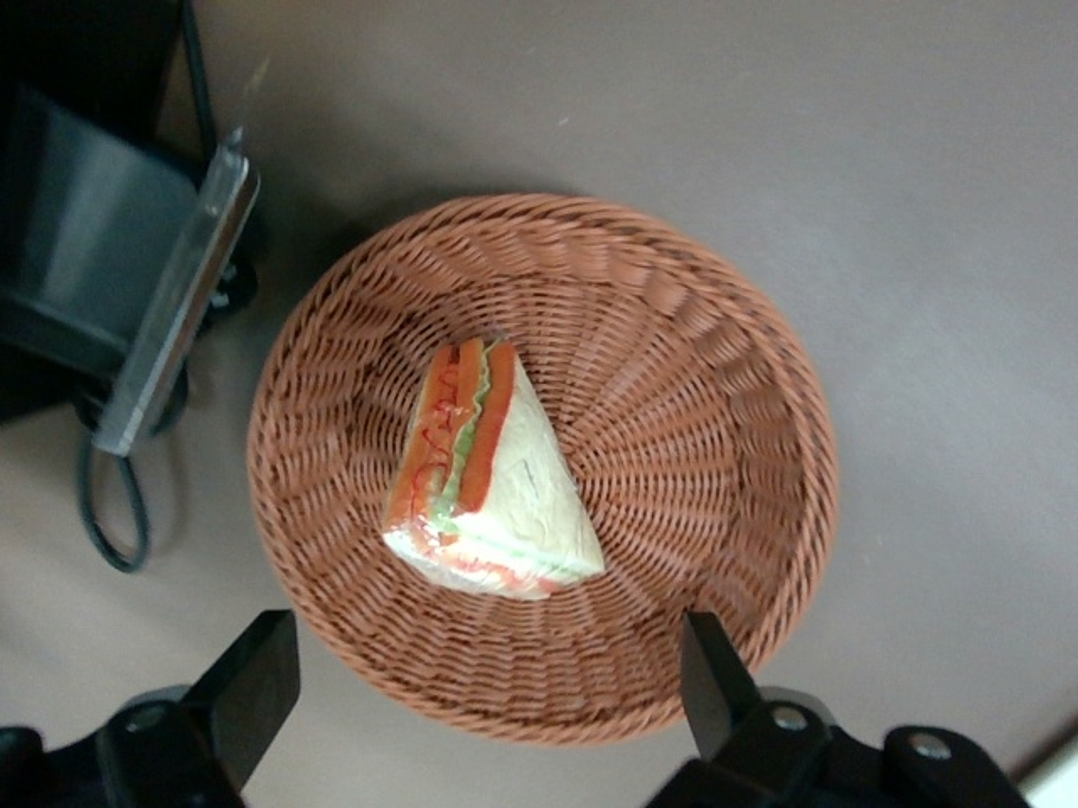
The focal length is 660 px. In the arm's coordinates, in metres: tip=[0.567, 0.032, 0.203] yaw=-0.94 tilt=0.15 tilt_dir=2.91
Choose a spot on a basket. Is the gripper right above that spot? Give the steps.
Basket: at (708, 423)
Where the gripper would land: (553, 437)
Gap right in the image ≈ 0.078 m
Gap up in the image ≈ -0.003 m
Image right, in the arm's axes = (cos(yaw), sin(yaw)) = (cos(-0.94), sin(-0.94)) = (0.590, -0.808)
Image up, in the arm's axes = (-sin(yaw), cos(yaw)) = (0.808, 0.590)
Move = gap right * image right + gap up * image up = 0.078 * (0.590, -0.808) + (-0.003) * (0.808, 0.590) = (0.044, -0.065) m
Goal = tip + move = (0.567, 0.032) + (0.044, -0.065) = (0.611, -0.033) m
Distance to move = sqrt(0.044^2 + (-0.065)^2) = 0.078 m
Lined up (within 0.02 m)? 0.078 >= 0.02, so no
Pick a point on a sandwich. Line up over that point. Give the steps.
Sandwich: at (489, 480)
Where the gripper would land: (553, 437)
Gap right in the image ≈ -0.019 m
Gap up in the image ≈ 0.001 m
Image right, in the arm's axes = (cos(yaw), sin(yaw)) = (cos(-0.94), sin(-0.94)) = (0.590, -0.808)
Image up, in the arm's axes = (-sin(yaw), cos(yaw)) = (0.808, 0.590)
Move = gap right * image right + gap up * image up = -0.019 * (0.590, -0.808) + 0.001 * (0.808, 0.590) = (-0.010, 0.016) m
Goal = tip + move = (0.567, 0.032) + (-0.010, 0.016) = (0.557, 0.048) m
Distance to move = sqrt((-0.010)^2 + 0.016^2) = 0.019 m
Already lined up (within 0.02 m)? 0.019 < 0.02, so yes
